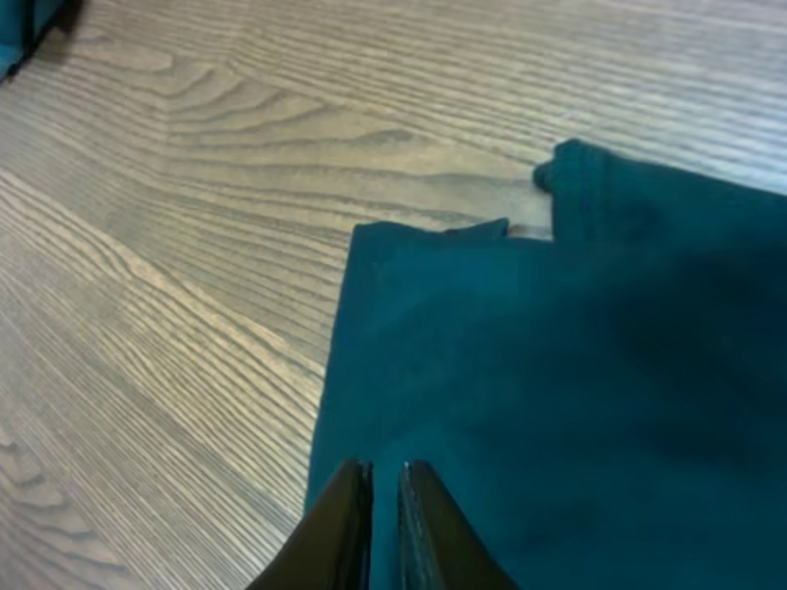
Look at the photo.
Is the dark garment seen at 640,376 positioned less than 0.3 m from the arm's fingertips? Yes
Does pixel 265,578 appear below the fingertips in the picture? Yes
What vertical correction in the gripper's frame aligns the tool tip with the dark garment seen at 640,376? 0.030 m down
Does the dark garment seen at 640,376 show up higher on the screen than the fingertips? Yes
